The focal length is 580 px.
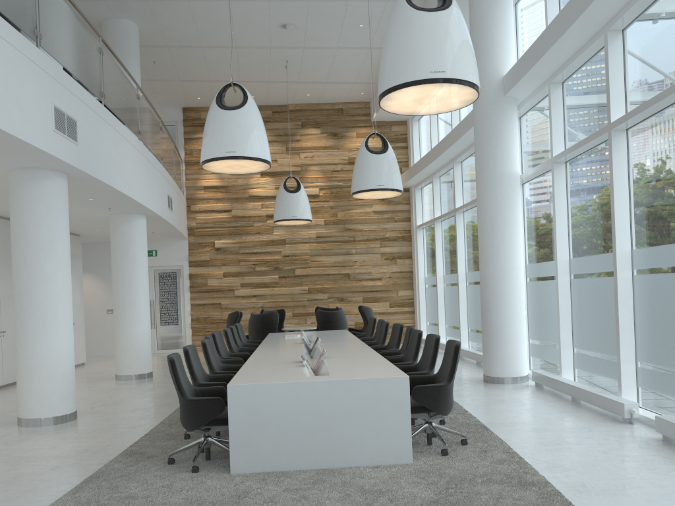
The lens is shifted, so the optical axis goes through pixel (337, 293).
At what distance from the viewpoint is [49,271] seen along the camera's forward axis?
7058mm

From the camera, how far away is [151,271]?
16054mm

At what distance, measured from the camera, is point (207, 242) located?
16001 mm

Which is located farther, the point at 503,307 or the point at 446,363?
the point at 503,307

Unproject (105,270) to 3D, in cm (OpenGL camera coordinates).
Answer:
(-633, 63, -1593)

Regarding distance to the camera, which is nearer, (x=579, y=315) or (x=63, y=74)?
(x=63, y=74)

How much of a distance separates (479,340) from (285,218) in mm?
4892

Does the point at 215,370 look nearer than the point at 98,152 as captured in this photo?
Yes

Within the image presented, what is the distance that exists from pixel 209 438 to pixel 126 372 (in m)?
6.28

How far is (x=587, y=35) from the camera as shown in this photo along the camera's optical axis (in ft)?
22.0

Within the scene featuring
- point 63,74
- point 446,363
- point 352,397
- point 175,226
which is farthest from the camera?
point 175,226

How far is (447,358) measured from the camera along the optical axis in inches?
215

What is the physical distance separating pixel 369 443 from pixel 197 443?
1.53 m

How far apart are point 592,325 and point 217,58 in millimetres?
9708

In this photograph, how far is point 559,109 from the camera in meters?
8.00

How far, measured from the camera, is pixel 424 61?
4.65 m

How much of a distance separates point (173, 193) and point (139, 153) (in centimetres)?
333

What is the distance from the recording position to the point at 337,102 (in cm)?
1605

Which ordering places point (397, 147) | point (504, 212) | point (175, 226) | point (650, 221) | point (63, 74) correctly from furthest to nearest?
point (397, 147) > point (175, 226) > point (504, 212) > point (63, 74) > point (650, 221)

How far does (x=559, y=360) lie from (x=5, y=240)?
31.8 ft

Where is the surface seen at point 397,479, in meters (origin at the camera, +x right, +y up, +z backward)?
(0.46, -1.42, -4.46)

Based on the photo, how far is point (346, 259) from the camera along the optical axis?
16112 mm

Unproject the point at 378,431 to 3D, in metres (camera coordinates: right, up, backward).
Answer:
(0.34, -1.14, -4.84)
